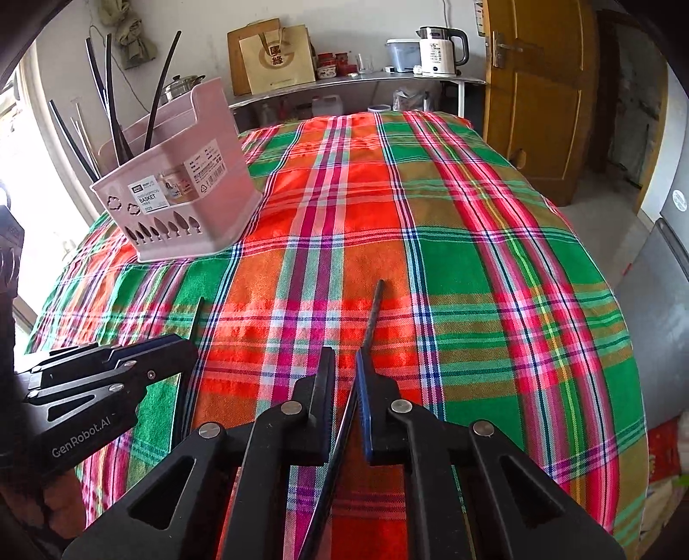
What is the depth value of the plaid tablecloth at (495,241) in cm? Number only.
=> 17.0
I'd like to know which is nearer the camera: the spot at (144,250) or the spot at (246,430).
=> spot at (246,430)
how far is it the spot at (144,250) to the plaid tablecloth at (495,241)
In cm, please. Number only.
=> 32.9
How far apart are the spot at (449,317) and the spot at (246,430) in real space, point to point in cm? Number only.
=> 11.7
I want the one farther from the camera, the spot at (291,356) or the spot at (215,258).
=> spot at (215,258)
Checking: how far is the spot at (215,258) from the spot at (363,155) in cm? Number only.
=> 20.8
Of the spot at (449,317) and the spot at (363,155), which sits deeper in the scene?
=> spot at (363,155)
